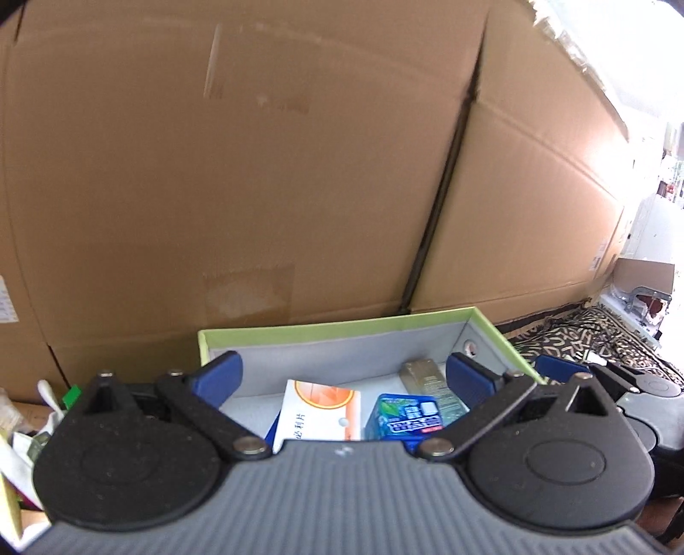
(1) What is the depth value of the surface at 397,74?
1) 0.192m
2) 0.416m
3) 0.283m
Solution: 1)
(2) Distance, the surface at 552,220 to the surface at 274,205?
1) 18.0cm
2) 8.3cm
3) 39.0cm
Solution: 3)
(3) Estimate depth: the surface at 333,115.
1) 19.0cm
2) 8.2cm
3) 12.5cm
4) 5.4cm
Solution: 1)
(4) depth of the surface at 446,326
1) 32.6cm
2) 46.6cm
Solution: 1)
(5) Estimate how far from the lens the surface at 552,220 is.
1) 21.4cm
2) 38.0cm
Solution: 2)
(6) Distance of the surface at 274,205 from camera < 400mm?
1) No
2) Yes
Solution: 2)
